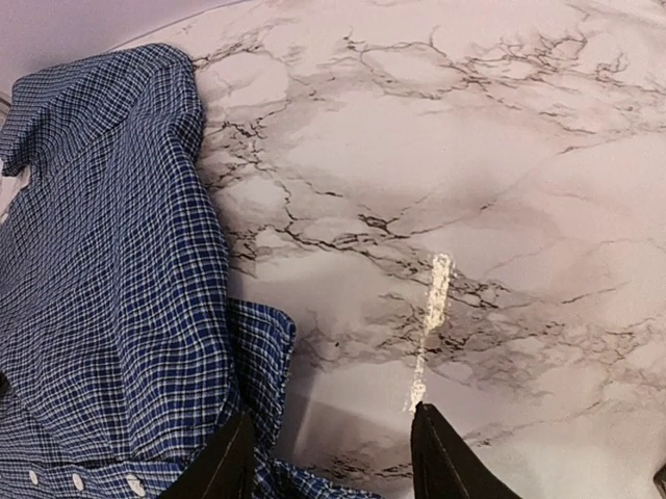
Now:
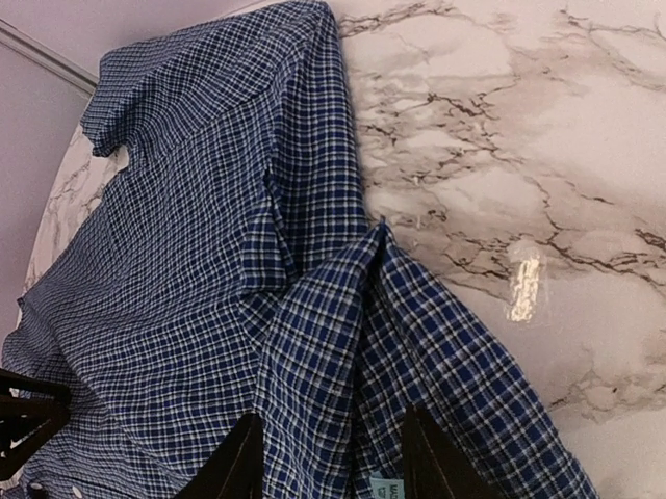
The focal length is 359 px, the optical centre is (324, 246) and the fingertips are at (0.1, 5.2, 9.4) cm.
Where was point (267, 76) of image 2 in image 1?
[126, 107]
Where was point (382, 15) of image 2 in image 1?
[211, 54]
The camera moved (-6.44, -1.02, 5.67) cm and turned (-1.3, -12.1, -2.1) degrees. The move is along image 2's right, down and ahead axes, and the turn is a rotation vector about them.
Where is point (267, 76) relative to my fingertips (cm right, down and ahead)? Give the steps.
In image 1: (126, 107)
Lens distortion: too large to triangulate
Depth by eye ≈ 21.7 cm
Right of the camera ≈ -3.7 cm
Down from the camera ≈ -11.2 cm
Offset = (right, down, depth) − fingertips = (-3.7, -11.2, 21.7) − (0.1, 5.2, 9.4) = (-3.8, -16.4, 12.3) cm
Between the fingers? no
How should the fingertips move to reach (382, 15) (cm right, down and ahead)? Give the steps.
In image 1: (211, 54)
Lens distortion: too large to triangulate
Depth by eye ≈ 18.9 cm
Right of the camera ≈ 3.6 cm
Down from the camera ≈ -14.4 cm
Offset = (right, down, depth) − fingertips = (3.6, -14.4, 18.9) − (0.1, 5.2, 9.4) = (3.5, -19.6, 9.5) cm
Between the fingers? no
